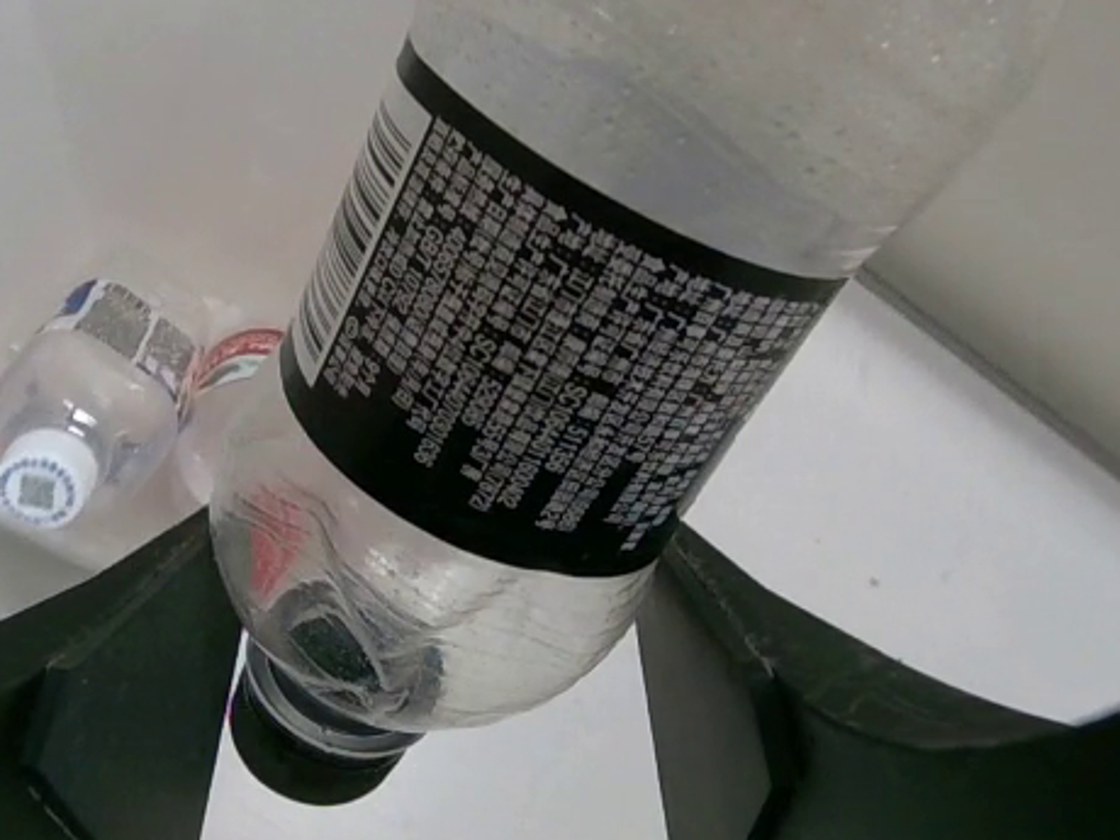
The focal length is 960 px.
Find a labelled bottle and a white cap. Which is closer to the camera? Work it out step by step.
Labelled bottle: pixel (105, 439), depth ≈ 35.2 cm
White cap: pixel (45, 476), depth ≈ 30.3 cm
Compare the depths: 30.3 < 35.2
Closer: white cap
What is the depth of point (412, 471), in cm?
10.0
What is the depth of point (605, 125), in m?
0.08
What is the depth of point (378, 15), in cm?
31.8
